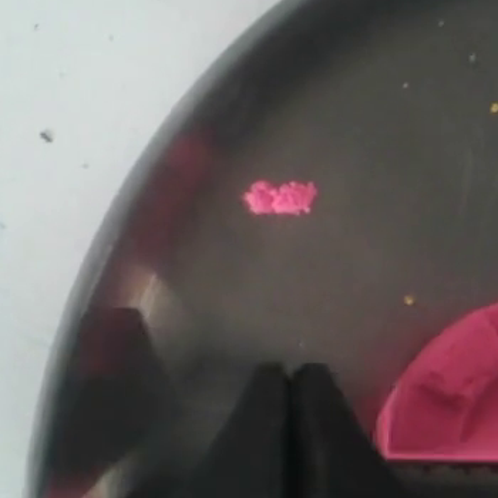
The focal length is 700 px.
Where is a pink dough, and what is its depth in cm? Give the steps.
Position in the image: (266, 199)
Edge pixels: (244, 197), (313, 197)
Apparent span = 313 - 244 = 69 px
Physical span ≈ 1.4 cm
Depth = focal length * physical span / apparent span = 700 * 1.4 / 69 = 14.2 cm
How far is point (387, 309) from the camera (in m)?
0.142
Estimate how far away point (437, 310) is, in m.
0.142
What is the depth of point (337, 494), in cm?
7.7
